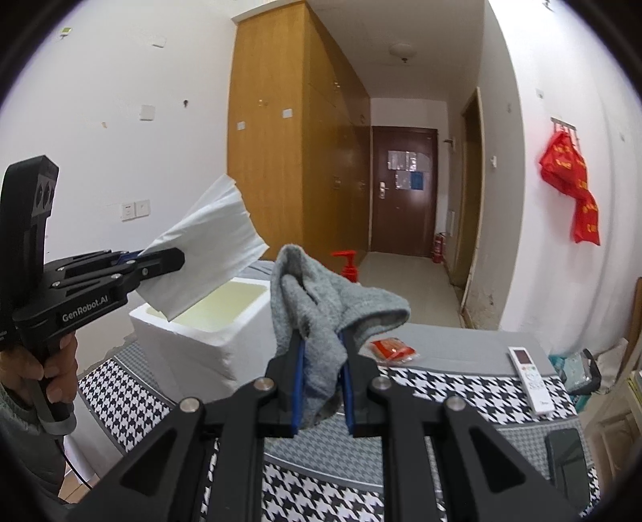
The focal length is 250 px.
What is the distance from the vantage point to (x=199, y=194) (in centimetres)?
135.0

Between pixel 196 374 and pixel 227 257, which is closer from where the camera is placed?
pixel 227 257

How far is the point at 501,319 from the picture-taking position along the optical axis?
1117 mm

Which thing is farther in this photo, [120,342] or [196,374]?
[120,342]

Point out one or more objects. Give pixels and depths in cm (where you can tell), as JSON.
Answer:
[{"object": "red packet", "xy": [393, 348], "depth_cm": 42.3}, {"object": "grey sock", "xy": [321, 297], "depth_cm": 12.5}, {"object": "foam box", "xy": [193, 337], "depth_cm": 22.7}, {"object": "houndstooth-covered table", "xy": [441, 393], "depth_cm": 33.3}, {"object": "red pump bottle", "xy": [348, 264]}, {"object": "dark phone", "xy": [569, 457]}]

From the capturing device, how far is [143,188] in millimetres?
965

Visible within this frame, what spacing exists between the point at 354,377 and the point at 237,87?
191.9 centimetres

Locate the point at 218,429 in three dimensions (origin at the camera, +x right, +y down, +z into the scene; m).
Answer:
(-0.033, 0.050, 0.063)

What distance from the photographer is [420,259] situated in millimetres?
3559

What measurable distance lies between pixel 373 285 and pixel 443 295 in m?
0.798

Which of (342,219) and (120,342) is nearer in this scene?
(120,342)

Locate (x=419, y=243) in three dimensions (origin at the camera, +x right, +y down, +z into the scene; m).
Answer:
(1.546, -0.477, 3.650)

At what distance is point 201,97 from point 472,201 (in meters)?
2.646

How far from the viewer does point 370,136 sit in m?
3.337

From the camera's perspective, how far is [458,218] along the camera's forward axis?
8.299 ft

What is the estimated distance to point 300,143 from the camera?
131.8 cm

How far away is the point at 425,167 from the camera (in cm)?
323.6

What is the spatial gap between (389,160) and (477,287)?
2542mm
